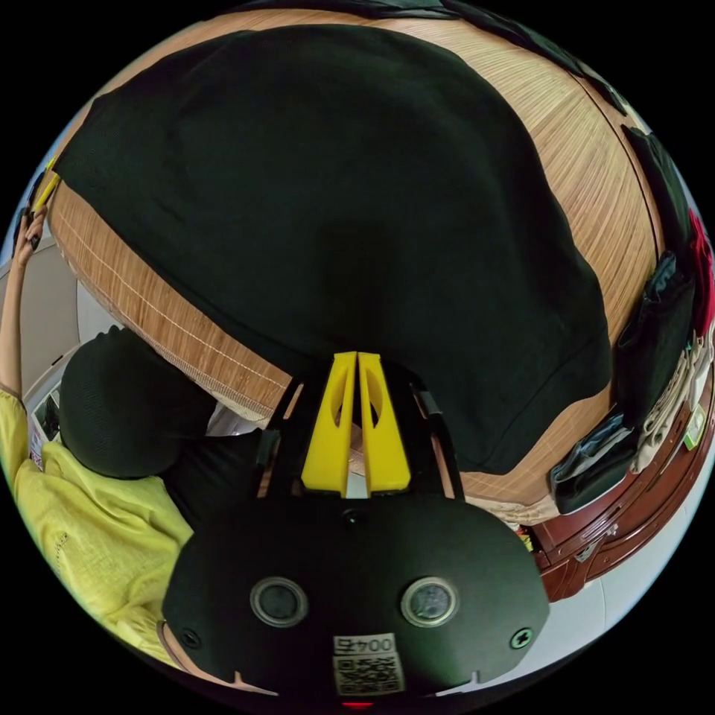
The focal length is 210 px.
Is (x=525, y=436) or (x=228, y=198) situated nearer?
(x=228, y=198)

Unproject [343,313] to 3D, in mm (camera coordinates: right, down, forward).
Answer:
(-15, -47, 186)

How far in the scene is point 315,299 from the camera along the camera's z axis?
17.8 cm

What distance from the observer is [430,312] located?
18.8 centimetres

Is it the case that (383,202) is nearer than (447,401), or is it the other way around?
(383,202)

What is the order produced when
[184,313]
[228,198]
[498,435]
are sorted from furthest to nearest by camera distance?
1. [498,435]
2. [184,313]
3. [228,198]

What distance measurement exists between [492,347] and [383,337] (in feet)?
0.41

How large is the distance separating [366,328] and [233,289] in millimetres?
131

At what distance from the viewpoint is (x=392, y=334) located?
7.81 inches

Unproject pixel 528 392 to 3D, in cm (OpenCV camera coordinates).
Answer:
(23.9, 3.9, 24.0)

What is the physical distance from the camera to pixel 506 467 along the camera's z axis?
30.6 centimetres

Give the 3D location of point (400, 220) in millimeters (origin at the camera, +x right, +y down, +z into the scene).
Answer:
(32, -118, 146)

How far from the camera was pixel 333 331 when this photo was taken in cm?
19.4

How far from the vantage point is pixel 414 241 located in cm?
15.5

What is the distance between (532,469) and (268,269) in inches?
29.14

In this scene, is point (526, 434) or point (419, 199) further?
point (526, 434)

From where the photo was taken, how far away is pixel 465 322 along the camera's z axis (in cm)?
19.3

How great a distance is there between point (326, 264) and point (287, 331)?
0.07 metres

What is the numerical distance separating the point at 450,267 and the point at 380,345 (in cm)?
10.0

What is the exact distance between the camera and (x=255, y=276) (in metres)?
0.16

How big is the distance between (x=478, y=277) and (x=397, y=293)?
3.21 inches

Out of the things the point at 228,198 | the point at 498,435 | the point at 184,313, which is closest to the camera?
the point at 228,198

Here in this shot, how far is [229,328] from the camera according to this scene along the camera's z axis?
0.603 ft
